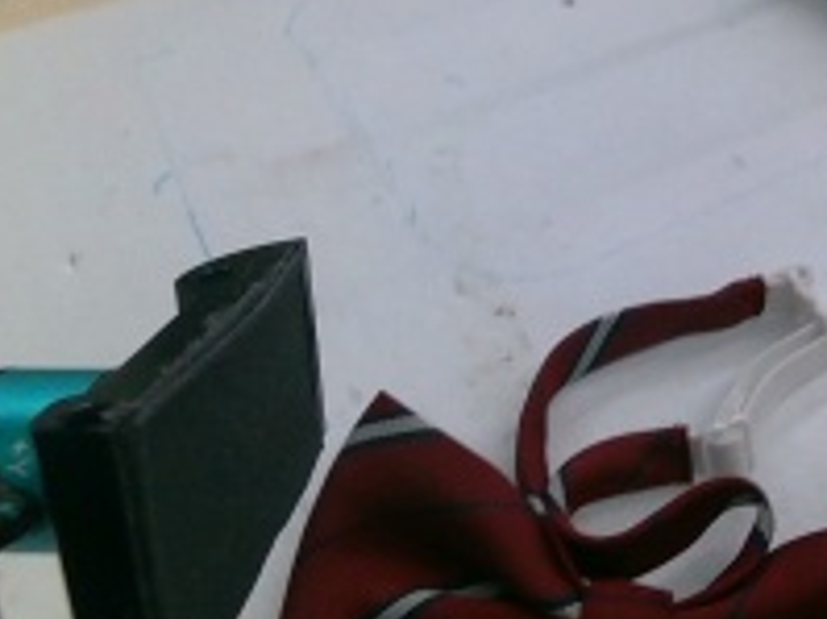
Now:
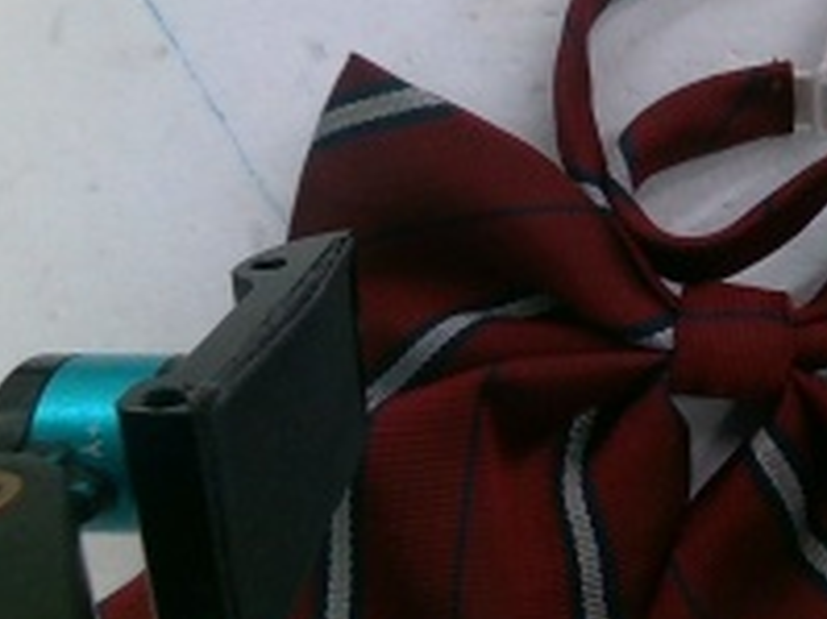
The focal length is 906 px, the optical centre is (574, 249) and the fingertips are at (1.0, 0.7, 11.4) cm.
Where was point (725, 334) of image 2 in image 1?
[618, 612]
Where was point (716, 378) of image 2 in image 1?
out of view
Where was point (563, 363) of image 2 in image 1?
out of view
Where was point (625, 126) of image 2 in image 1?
[565, 461]
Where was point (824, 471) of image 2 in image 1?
out of view
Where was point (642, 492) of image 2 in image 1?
out of view
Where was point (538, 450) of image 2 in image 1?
out of view
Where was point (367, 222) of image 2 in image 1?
[366, 508]
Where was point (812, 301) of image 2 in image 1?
[688, 598]
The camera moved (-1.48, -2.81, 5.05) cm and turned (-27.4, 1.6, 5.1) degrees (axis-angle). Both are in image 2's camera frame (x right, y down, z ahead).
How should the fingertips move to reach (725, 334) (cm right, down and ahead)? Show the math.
In image 1: (618, 612)
Lens distortion: small
Corrected for the turn = (618, 612) rotated by (27.4, -1.6, -5.1) degrees = (601, 157)
Parallax in y = 157 − 334 = -177 px
Pixels from centre = 157 − 249 = -92 px
Depth = (focal length × move down − pixels from centre × move ahead) / parallax = (906 × (-2.81) − (-92) × 5.05) / (-177) = (-2545.86 − (-464.6)) / (-177) = -2081.26 / (-177) = 11.8 cm
Right of the camera = (x − centre x) × depth / focal length = (725 − 574) × 11.8 / 906 = 2.0 cm
Down from the camera = (y − centre y) × depth / focal length = (334 − 249) × 11.8 / 906 = 1.1 cm
Offset = (right, down, depth) − fingertips = (2.0, 1.1, 11.8) − (1.0, 0.7, 11.4) = (1.0, 0.4, 0.4) cm
Would closing now pinch that exact spot? yes
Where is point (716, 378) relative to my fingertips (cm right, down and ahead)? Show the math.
In image 1: out of view, so can't triangulate
Depth ≈ 11.9 cm
Right of the camera = (x − centre x) × depth / focal length = (716 − 574) × 11.9 / 906 = 1.9 cm
Down from the camera = (y − centre y) × depth / focal length = (378 − 249) × 11.9 / 906 = 1.7 cm
Offset = (right, down, depth) − fingertips = (1.9, 1.7, 11.9) − (1.0, 0.7, 11.4) = (0.9, 1.0, 0.5) cm
Would closing now pinch that exact spot? maybe
